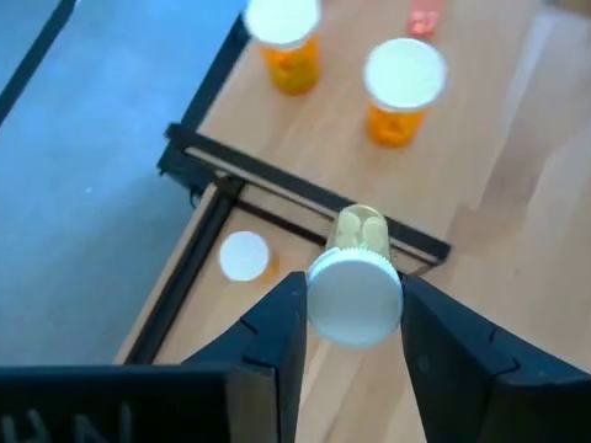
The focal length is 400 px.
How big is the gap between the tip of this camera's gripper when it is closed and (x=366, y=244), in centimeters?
1.6

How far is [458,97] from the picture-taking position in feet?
0.98

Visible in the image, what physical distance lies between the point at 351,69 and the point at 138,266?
3.630ft

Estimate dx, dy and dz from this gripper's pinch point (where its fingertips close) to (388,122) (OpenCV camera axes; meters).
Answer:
(0.045, -0.086, 0.154)

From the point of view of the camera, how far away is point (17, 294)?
4.169 ft

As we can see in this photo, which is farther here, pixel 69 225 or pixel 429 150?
pixel 69 225

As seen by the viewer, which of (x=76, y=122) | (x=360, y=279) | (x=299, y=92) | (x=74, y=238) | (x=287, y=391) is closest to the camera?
(x=287, y=391)

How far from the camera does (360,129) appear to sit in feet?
0.98

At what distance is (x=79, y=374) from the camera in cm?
3.7

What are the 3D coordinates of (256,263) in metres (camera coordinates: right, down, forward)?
(-0.034, 0.038, 0.361)

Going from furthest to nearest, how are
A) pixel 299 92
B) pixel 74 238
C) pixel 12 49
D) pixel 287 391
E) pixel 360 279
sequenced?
pixel 12 49 > pixel 74 238 > pixel 299 92 > pixel 360 279 > pixel 287 391

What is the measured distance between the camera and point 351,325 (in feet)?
0.33

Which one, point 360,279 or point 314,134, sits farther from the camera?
point 314,134

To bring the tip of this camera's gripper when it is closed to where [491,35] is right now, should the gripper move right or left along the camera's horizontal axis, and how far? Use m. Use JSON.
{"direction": "right", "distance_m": 0.140}

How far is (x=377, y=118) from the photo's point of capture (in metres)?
0.27

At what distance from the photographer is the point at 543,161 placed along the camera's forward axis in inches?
16.52

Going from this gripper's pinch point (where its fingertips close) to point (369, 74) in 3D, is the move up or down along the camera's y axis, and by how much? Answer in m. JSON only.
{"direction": "up", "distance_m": 0.110}

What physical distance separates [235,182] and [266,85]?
13.8cm

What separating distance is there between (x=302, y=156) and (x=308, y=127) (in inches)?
0.97

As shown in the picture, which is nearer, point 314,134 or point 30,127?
point 314,134

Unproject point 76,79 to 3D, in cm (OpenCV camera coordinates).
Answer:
(-76.6, -50.0, 145.0)

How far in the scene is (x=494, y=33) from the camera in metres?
0.31

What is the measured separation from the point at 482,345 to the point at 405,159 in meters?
0.24

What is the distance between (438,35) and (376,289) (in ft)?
0.95

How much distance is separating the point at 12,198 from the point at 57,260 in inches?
10.80

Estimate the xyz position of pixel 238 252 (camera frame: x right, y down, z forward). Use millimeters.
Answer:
(-51, 29, 366)

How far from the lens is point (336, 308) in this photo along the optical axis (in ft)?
0.33
